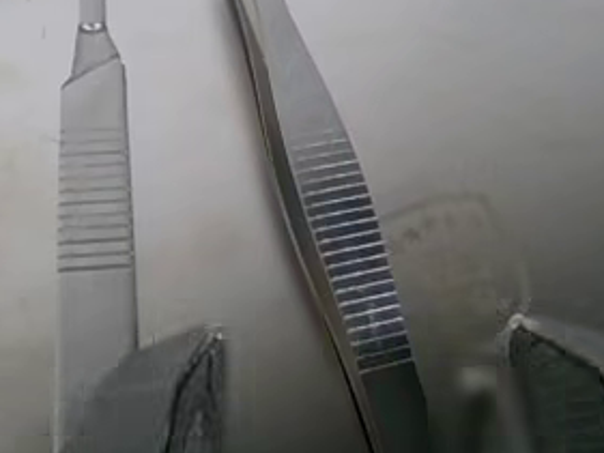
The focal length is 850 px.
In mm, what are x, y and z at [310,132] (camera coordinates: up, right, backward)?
(14, 1, -126)

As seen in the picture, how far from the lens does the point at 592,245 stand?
0.397 feet

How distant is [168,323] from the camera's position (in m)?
0.109

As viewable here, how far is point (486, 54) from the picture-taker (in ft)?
0.447

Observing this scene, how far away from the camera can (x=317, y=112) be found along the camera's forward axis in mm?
128

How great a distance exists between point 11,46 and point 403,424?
82 mm

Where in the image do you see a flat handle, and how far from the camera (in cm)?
(95, 177), 12.2 cm

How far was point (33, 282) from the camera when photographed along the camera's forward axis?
0.113 m

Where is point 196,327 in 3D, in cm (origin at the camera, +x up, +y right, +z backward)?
(-1.3, -1.4, -10.9)

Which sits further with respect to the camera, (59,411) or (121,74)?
(121,74)

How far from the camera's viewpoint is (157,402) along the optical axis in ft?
0.268

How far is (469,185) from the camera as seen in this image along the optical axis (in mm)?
123

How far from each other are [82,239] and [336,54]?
49mm

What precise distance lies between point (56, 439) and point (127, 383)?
0.72 inches

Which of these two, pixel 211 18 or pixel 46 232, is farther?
pixel 211 18

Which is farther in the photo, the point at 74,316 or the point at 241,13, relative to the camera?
the point at 241,13

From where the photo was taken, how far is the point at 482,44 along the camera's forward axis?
5.41 inches

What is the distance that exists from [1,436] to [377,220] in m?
0.057
